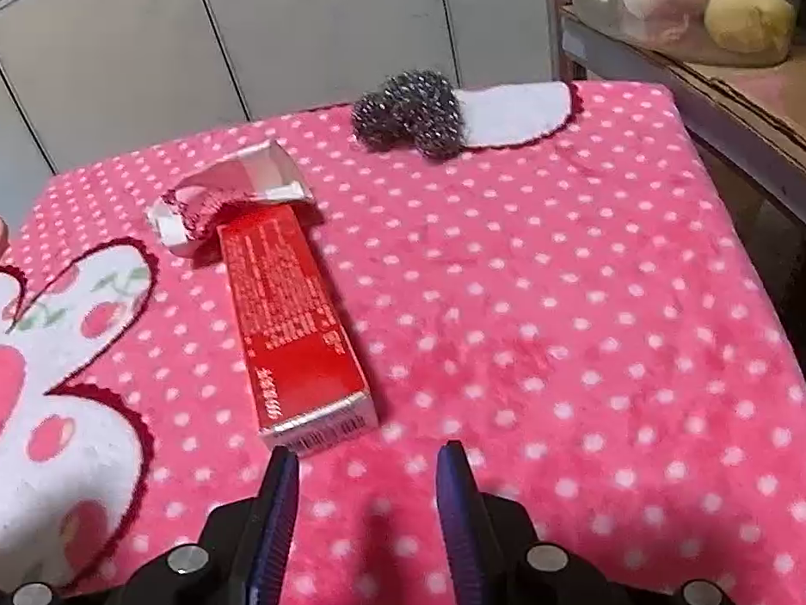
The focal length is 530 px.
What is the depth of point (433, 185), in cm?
29.4
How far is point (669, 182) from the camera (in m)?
0.243
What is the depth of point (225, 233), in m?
0.265
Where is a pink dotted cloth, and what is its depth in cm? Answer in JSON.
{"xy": [557, 305], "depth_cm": 21.4}
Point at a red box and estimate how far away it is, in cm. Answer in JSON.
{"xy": [304, 371], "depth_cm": 19.0}
